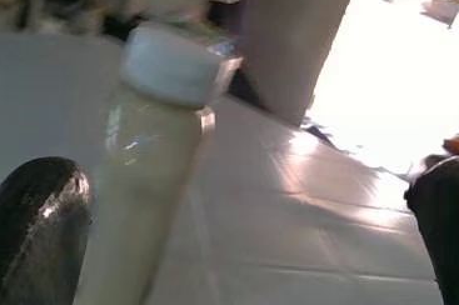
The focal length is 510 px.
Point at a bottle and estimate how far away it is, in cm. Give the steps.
Pixel: (146, 181)
Edge pixels: (97, 170), (181, 200)
Size in the image = √((181 - 97)² + (200 - 170)²) = 89 px
Physical size ≈ 3.7 cm
Distance from the camera = focal length · physical size / size in the image = 510 · 3.7 / 89 = 21.2 cm
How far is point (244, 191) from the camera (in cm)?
45.7
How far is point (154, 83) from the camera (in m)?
0.19
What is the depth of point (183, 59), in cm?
18.9
